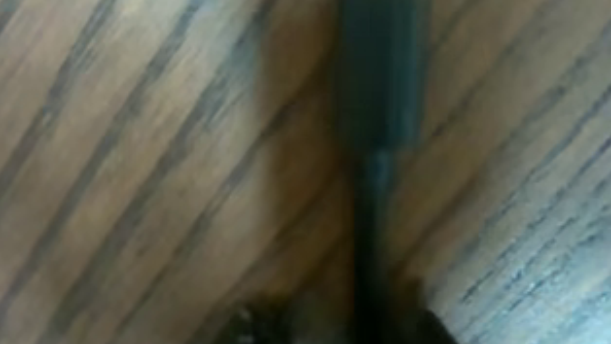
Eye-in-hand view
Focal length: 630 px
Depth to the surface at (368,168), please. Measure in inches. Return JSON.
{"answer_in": 3.6}
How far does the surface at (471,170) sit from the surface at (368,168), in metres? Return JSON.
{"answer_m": 0.015}
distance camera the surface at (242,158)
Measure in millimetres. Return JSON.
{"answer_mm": 94}
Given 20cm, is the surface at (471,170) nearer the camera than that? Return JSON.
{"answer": true}
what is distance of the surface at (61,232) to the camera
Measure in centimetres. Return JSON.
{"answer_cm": 10.1}
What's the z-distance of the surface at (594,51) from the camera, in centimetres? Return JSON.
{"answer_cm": 8.4}
